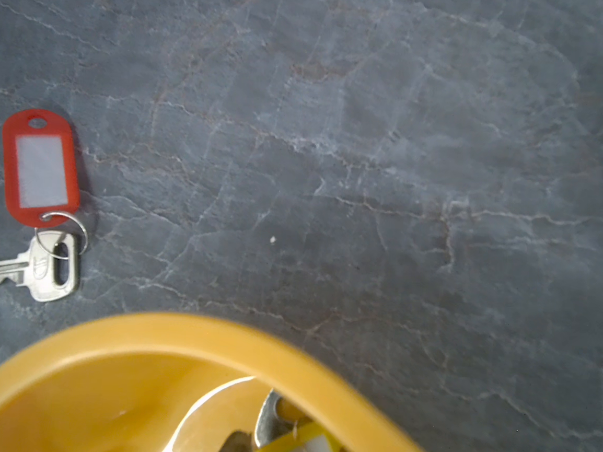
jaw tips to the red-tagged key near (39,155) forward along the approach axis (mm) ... 69
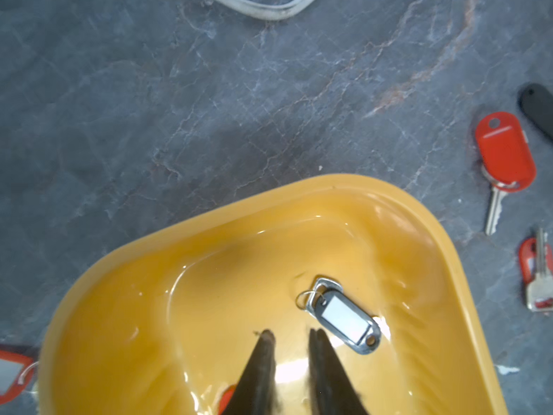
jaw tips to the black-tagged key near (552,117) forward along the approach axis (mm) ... 106
